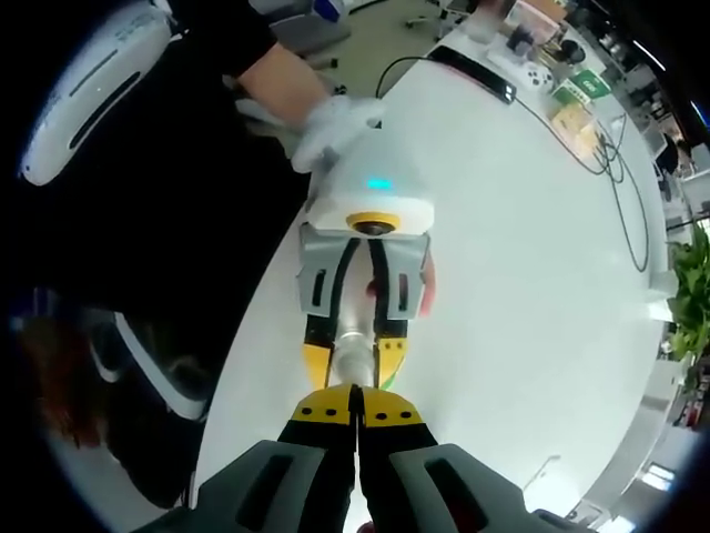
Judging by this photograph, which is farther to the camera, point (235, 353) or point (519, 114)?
point (519, 114)

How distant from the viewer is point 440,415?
23.3 cm

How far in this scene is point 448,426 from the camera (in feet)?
0.762

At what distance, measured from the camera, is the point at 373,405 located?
8.8cm

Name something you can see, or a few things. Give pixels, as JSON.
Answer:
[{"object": "black cable", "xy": [621, 189]}]

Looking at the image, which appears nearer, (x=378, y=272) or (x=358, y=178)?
(x=358, y=178)

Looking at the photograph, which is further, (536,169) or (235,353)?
(536,169)

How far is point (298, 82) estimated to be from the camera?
7.70 inches

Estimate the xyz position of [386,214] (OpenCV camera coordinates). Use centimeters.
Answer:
(1.0, -2.8, 10.7)

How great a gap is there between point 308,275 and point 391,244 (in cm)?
6.3

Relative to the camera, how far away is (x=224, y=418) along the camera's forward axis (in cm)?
21.2

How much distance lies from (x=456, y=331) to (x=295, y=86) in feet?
1.095

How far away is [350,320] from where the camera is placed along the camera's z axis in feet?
0.765

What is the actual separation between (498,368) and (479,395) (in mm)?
41

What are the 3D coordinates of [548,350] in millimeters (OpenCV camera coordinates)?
(263, 109, 247)

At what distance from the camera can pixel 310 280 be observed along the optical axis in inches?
6.52

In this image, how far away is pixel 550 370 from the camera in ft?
0.807

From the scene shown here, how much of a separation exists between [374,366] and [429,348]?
3.60 inches
